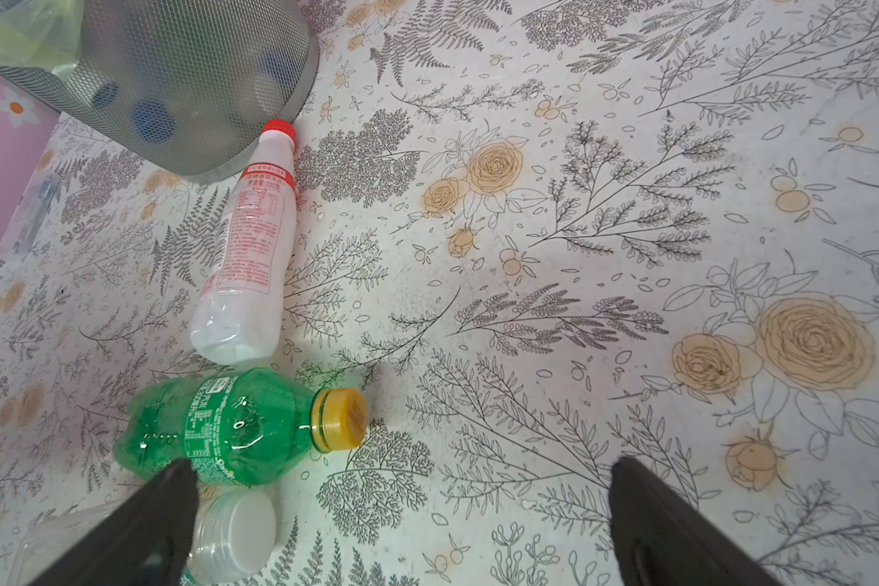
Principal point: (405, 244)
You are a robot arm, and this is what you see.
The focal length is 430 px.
How many metres is the white plastic bottle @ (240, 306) from the camera along each axis? The axes are x right, y up, z backward; give signed x, y, z. Answer: (-0.102, -0.037, -0.268)
